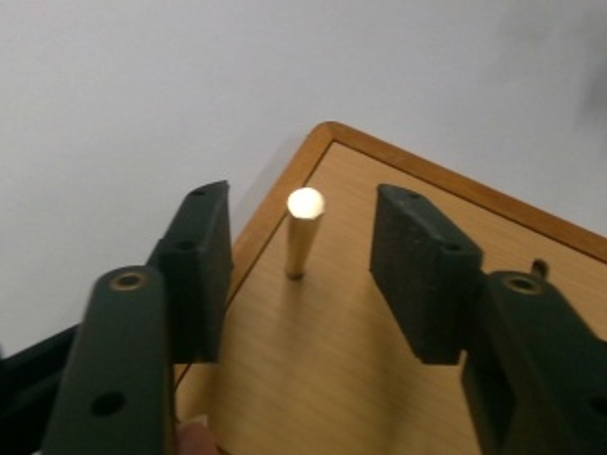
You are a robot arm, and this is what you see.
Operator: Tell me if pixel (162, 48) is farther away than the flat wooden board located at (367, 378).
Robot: yes
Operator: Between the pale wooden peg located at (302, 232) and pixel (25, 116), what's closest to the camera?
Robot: pale wooden peg located at (302, 232)
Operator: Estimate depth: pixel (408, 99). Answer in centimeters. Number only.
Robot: 19.4
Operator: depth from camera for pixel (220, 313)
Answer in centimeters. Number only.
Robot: 8.9
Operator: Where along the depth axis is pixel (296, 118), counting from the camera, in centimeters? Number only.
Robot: 18.0
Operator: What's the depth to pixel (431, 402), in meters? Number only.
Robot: 0.108
